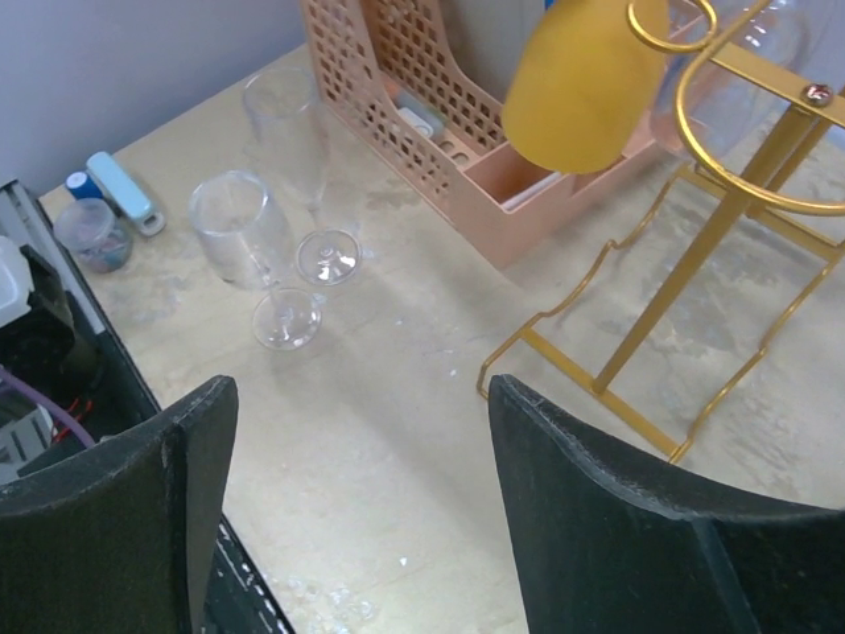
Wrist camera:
(1) If the gripper were to line up with the peach organizer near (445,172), would it shift left or right?
Solution: Right
(2) Still short of the peach organizer after the jaws advance 700 mm straight ahead?
Solution: Nope
